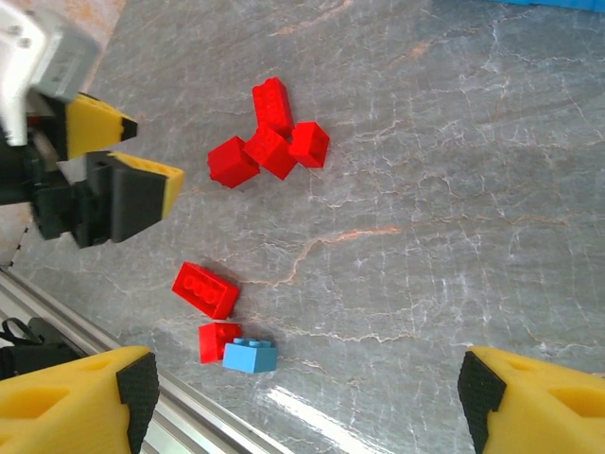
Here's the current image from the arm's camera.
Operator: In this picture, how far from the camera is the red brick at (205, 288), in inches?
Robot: 13.6
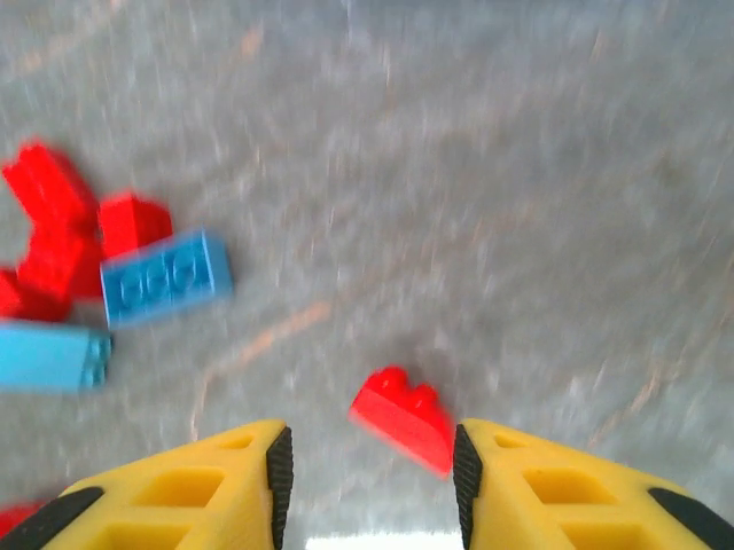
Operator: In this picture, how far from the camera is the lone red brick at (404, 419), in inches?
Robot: 7.2
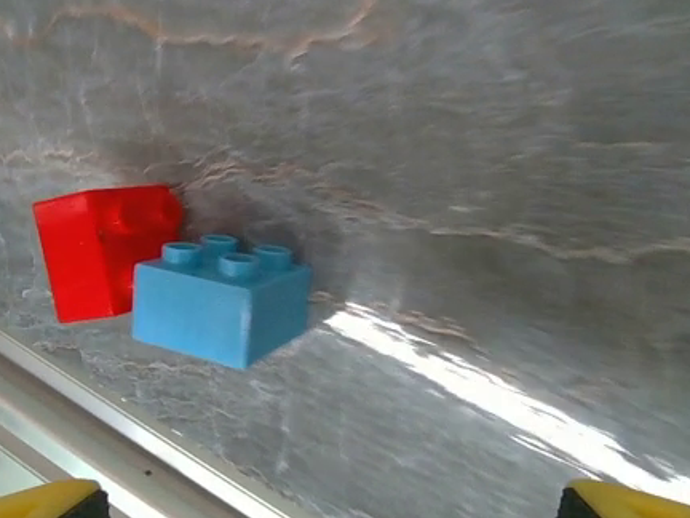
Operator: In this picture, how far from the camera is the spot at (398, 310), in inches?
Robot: 6.2
